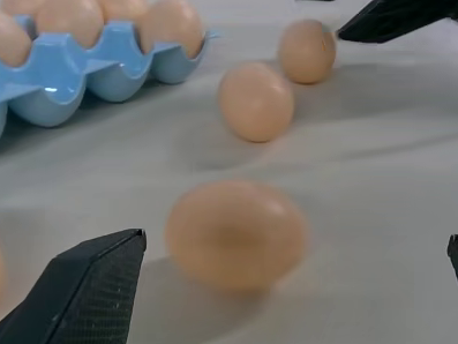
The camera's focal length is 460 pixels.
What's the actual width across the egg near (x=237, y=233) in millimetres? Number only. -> 52
